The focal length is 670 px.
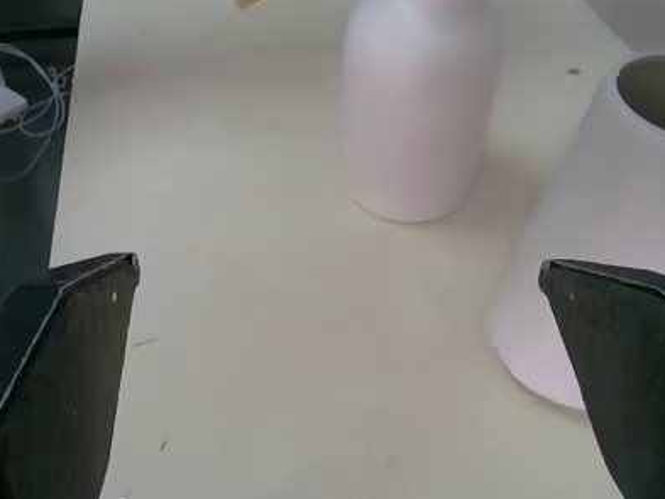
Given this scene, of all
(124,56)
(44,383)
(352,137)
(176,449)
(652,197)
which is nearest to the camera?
(44,383)

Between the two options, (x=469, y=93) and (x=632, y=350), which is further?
(x=469, y=93)

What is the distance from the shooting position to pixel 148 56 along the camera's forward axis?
46.1cm

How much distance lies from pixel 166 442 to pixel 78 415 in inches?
8.62

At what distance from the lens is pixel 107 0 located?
0.509m

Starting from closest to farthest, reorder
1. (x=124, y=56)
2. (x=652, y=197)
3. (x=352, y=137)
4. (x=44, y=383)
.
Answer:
(x=44, y=383), (x=652, y=197), (x=352, y=137), (x=124, y=56)

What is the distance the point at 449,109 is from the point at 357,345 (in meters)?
0.119

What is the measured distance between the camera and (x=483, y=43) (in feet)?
0.983

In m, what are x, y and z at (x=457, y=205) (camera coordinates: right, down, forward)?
(0.069, -0.025, 0.378)

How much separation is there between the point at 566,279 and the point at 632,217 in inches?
5.80

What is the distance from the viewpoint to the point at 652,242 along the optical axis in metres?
0.234

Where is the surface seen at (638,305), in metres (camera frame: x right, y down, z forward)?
(0.036, 0.007, 0.082)

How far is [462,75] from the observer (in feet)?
0.989

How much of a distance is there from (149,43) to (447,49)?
0.868ft

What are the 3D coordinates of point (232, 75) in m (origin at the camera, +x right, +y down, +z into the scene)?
(-0.069, -0.121, 0.452)

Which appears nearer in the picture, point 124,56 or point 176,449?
point 176,449

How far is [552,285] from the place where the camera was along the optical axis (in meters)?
0.104

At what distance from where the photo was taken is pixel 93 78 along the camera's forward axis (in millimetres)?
441

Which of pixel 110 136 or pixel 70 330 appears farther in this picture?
pixel 110 136

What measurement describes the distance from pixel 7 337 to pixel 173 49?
17.24 inches

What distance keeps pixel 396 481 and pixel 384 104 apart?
0.167 meters

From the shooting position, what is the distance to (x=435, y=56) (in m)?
0.294

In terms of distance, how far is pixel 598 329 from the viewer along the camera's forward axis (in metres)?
0.092
